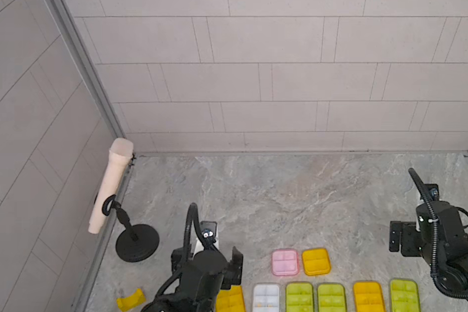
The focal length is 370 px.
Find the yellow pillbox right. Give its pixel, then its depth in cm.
(370, 306), 88.3 cm
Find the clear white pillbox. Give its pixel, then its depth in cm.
(266, 300), 89.7 cm
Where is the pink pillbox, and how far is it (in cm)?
(285, 261), 95.6 cm
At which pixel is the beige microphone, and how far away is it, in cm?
(120, 154), 79.8 cm
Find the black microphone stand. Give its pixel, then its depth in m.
(134, 239), 0.991 m
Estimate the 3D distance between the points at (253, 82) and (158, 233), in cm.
50.6
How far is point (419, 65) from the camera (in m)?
1.03
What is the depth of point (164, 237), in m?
1.01
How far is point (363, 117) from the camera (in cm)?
116.9
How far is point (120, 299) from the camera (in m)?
0.87
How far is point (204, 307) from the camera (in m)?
0.61
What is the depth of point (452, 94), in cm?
110.2
